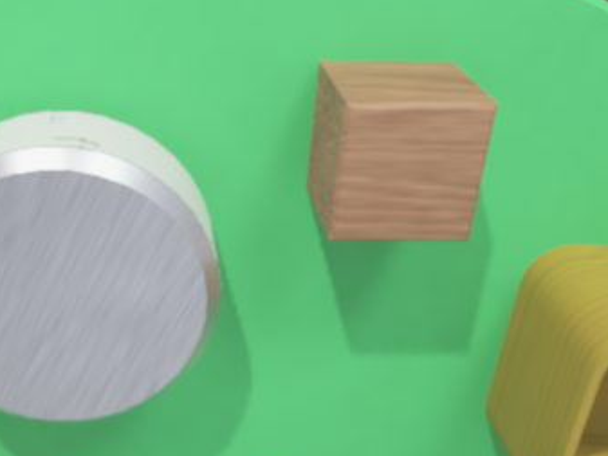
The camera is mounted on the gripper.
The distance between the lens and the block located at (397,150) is 22.4 centimetres.
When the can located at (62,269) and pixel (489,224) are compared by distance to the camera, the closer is the can located at (62,269).
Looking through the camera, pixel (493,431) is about 31.9 centimetres away.
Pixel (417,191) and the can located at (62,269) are 9.1 centimetres apart.
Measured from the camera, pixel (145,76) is 24.1 centimetres away.
